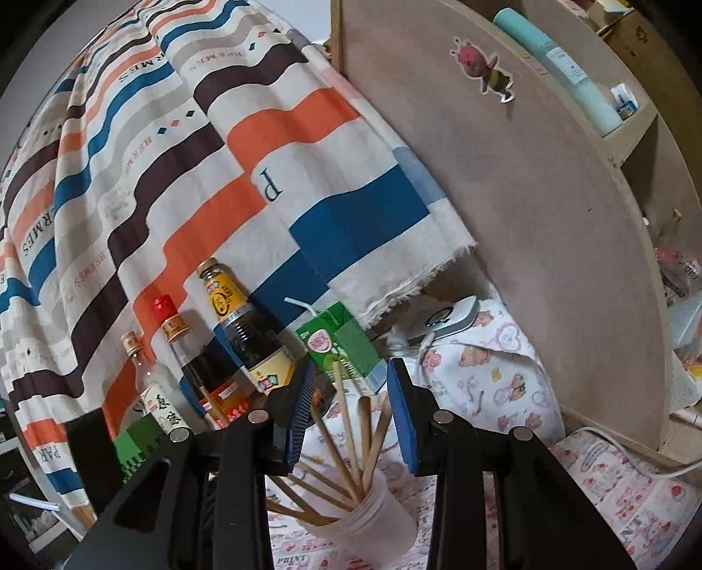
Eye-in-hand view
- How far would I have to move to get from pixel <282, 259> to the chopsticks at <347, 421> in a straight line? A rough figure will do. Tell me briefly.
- About 214 mm apart.
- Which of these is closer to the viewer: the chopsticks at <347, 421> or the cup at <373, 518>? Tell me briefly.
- Looks like the cup.
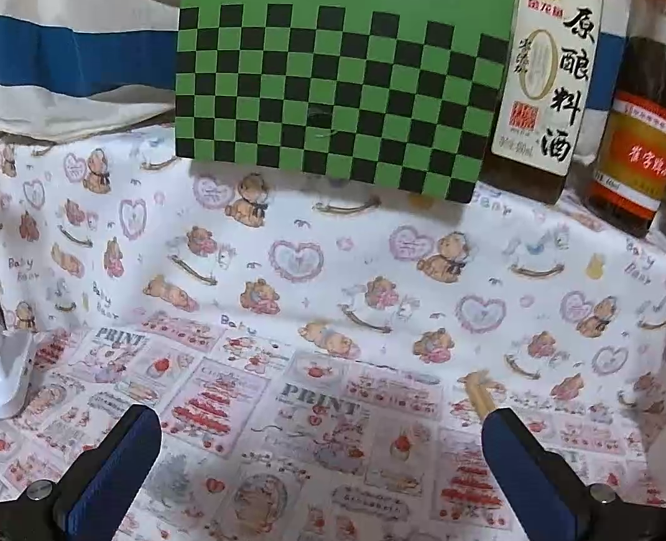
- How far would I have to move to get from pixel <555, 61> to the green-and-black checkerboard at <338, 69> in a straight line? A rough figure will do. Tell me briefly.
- About 144 mm apart.
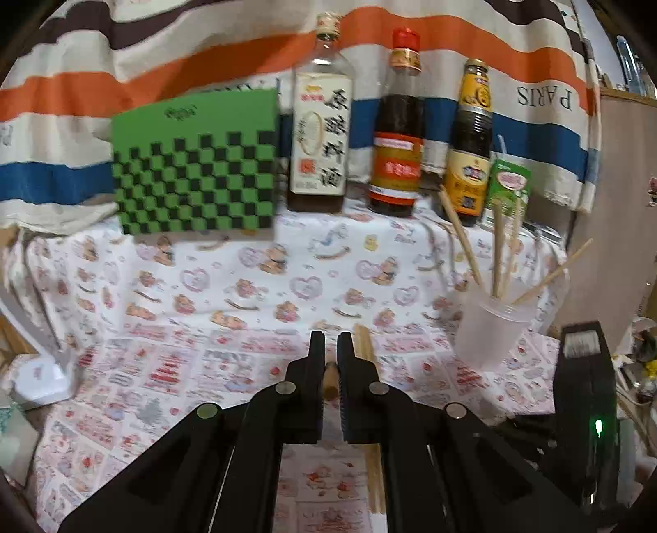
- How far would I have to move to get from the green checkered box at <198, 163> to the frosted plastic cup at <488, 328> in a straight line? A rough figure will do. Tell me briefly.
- About 338 mm apart.
